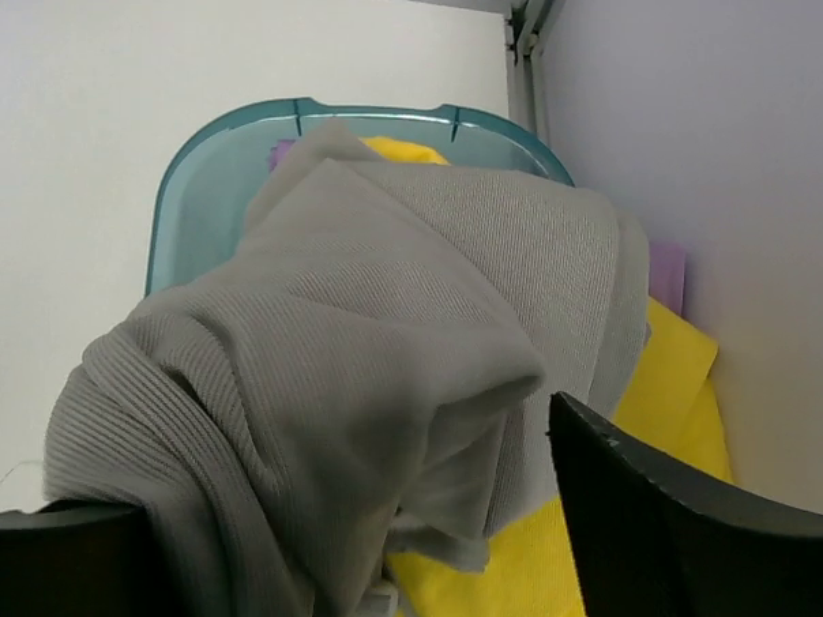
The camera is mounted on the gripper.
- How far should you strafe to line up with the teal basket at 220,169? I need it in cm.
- 12.3cm left
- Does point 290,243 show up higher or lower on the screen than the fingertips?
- higher
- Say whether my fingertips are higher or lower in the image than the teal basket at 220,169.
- lower
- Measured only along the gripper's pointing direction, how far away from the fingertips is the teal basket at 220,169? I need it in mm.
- about 195mm
